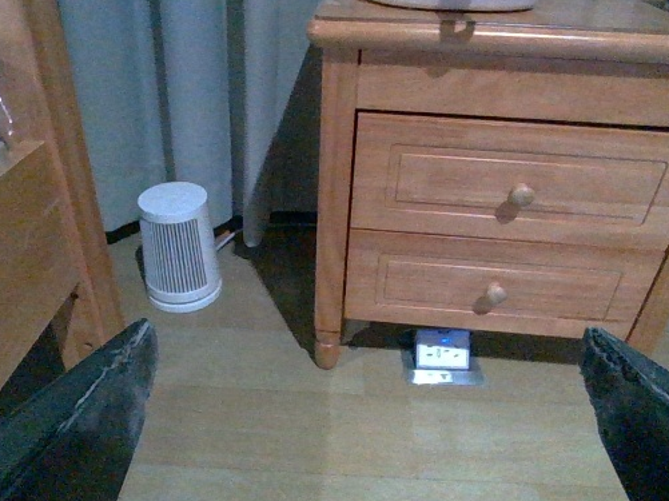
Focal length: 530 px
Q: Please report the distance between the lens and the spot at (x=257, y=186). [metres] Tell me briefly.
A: The depth of the spot at (x=257, y=186) is 0.973 m.
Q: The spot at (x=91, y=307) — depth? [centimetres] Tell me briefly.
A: The camera sees the spot at (x=91, y=307) at a depth of 58.8 cm.
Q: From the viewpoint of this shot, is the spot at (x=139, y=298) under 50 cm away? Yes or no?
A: No.
